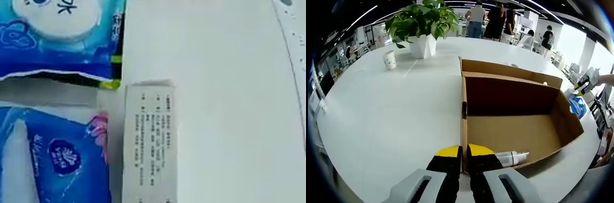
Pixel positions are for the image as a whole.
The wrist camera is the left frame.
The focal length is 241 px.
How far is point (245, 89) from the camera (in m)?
0.228
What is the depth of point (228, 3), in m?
0.255
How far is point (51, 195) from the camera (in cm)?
10.6
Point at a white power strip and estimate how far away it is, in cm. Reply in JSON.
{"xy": [299, 83], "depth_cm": 25.8}
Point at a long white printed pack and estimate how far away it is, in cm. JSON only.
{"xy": [149, 179], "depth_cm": 11.7}
